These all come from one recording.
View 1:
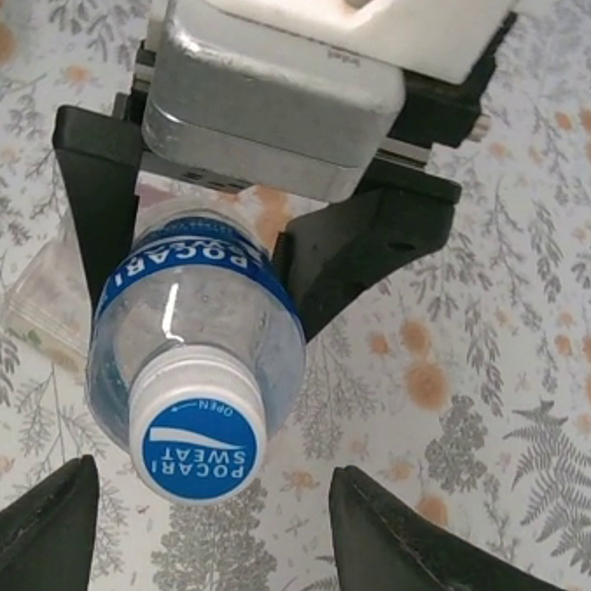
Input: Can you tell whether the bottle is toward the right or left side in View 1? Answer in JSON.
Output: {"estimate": "left"}
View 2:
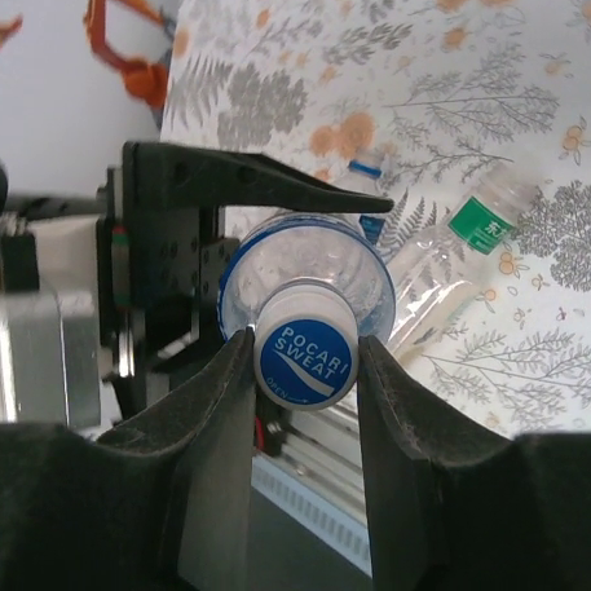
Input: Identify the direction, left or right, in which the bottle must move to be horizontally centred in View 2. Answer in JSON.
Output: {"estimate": "left"}
